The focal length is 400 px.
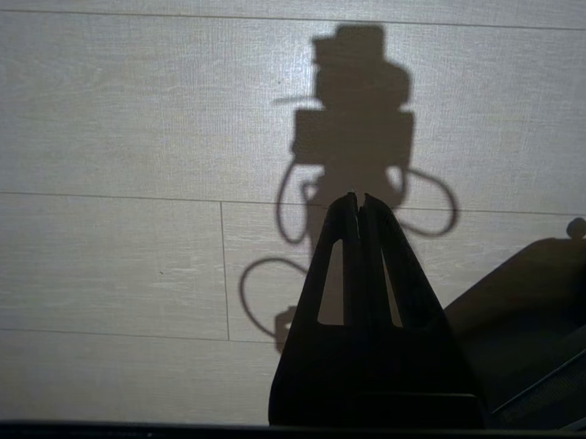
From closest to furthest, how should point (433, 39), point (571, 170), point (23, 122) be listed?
1. point (433, 39)
2. point (571, 170)
3. point (23, 122)

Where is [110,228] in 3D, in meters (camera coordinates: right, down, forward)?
(-0.223, 0.011, 0.502)

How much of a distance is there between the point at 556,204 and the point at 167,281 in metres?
0.483

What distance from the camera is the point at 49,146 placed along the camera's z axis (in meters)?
0.477

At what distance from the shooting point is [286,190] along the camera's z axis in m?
0.462

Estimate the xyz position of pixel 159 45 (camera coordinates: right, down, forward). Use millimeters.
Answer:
(-139, -182, 426)

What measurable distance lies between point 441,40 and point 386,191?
0.167m

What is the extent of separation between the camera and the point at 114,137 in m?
0.464

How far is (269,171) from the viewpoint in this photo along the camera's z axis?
0.457m

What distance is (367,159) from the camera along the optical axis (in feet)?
1.449

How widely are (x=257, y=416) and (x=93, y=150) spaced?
1.382ft

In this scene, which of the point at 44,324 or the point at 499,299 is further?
the point at 44,324

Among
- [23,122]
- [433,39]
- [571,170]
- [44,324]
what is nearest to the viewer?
[433,39]

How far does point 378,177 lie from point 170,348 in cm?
36.4

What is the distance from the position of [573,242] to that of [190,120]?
1.539 ft

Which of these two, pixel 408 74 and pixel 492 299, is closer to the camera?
pixel 408 74

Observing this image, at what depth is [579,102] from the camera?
399mm

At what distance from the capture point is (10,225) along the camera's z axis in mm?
518

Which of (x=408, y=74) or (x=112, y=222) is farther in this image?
(x=112, y=222)

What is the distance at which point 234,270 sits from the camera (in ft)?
1.647

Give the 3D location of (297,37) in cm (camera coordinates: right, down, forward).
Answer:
(0.5, -18.7, 40.9)

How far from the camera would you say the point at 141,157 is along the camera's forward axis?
1.535 feet

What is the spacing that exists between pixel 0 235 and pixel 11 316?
12.2 cm
